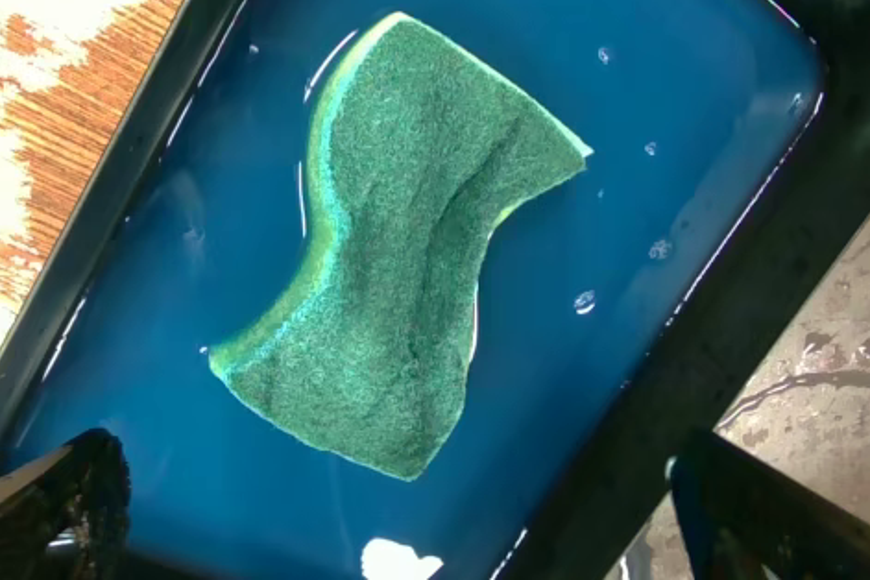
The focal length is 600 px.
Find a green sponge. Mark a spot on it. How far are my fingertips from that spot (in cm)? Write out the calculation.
Where the fingertips would meet: pixel (393, 461), depth ≈ 9.5 cm
Green sponge: pixel (438, 146), depth ≈ 15.3 cm
Forward = object depth - fingertip depth = 15.3 - 9.5 = 5.8 cm
Right of the fingertips ≈ 1.1 cm
Down from the fingertips ≈ -6.0 cm
Total distance = √(forward² + right² + down²) = √(5.8² + 1.1² + (-6.0)²) = 8.4 cm
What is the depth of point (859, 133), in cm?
18.4
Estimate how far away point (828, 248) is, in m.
0.179
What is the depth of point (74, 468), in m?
0.083
